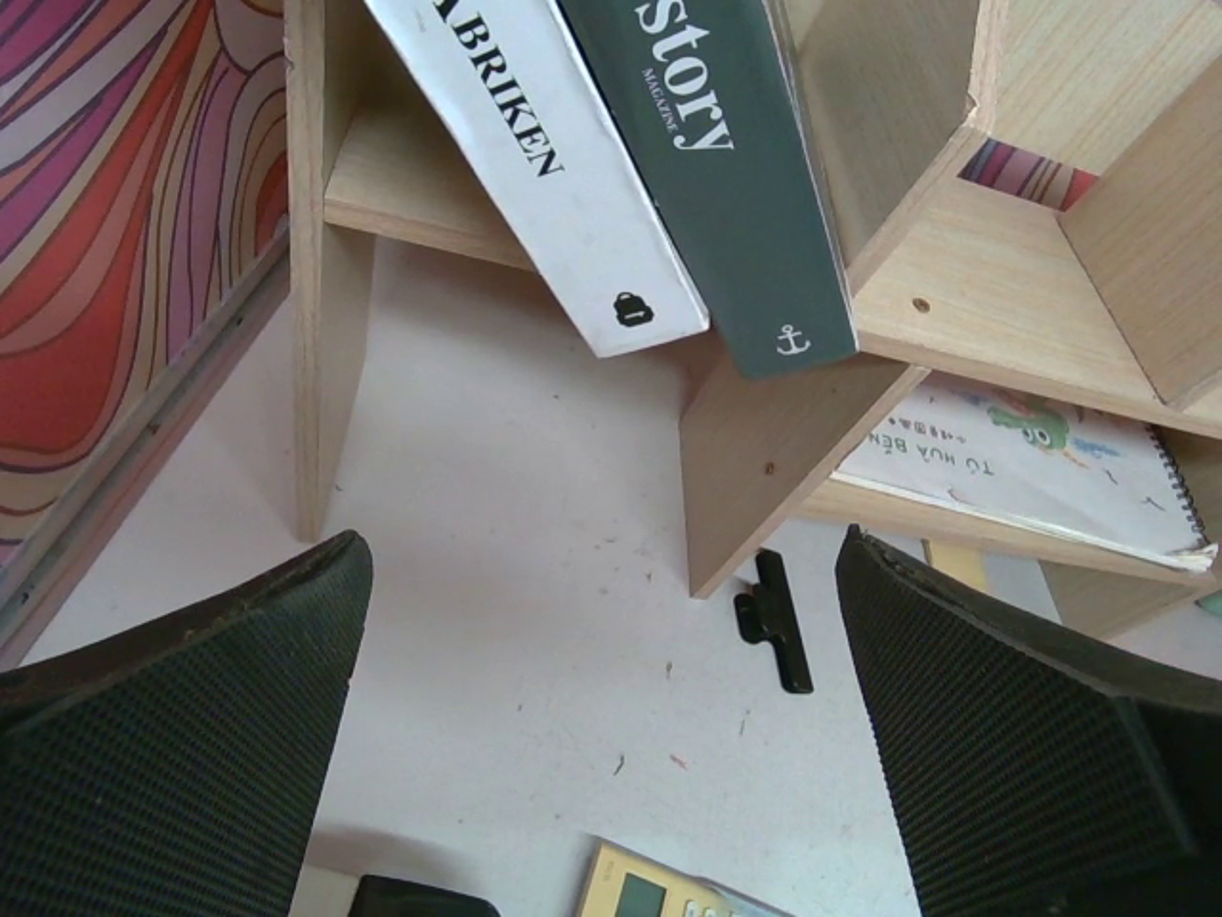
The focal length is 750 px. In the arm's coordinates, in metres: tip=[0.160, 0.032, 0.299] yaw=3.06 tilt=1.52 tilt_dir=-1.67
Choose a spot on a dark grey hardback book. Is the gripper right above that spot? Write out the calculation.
Dark grey hardback book: pixel (694, 75)
Going straight down, the gripper lands at: (425, 830)
Gap right in the picture ~ 0.005 m
Gap up in the picture ~ 0.095 m
Picture right, in the arm's axes = (cos(yaw), sin(yaw)) = (cos(3.06), sin(3.06)) = (-0.997, 0.082)
Picture up, in the arm's axes = (-sin(yaw), cos(yaw)) = (-0.082, -0.997)
Move = gap right * picture right + gap up * picture up = 0.005 * (-0.997, 0.082) + 0.095 * (-0.082, -0.997) = (-0.013, -0.094) m
Goal = tip + move = (0.160, 0.032) + (-0.013, -0.094) = (0.147, -0.062) m
Length of the move = sqrt((-0.013)**2 + (-0.094)**2) = 0.095 m
Lined up (within 0.02 m)? 0.095 >= 0.02, so no
